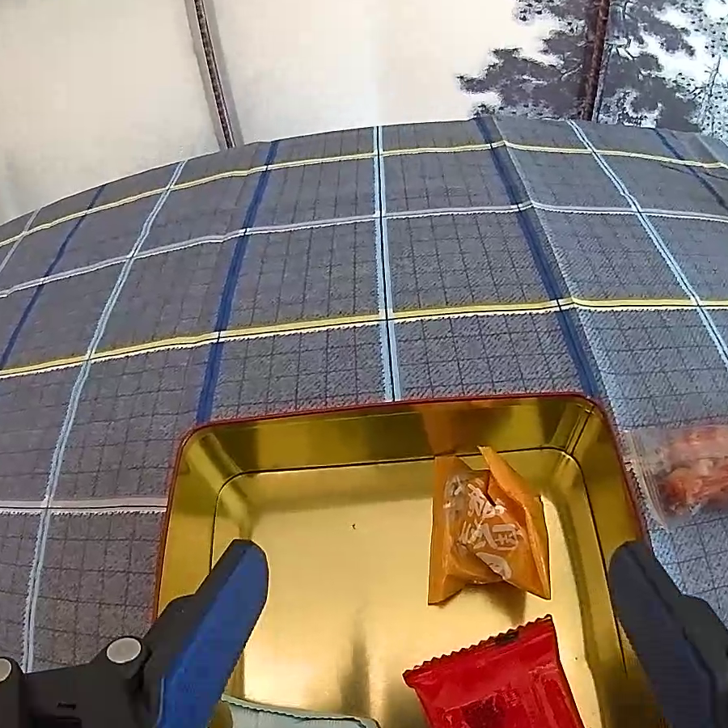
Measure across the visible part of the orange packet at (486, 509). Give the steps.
True size ≈ 5.6 cm
Edges: (484, 446), (489, 584)
Apparent size = √((489 − 484)² + (584 − 446)²) = 138 px
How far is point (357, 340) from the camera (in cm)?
28.1
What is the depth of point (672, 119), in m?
0.60
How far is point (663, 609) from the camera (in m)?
0.08
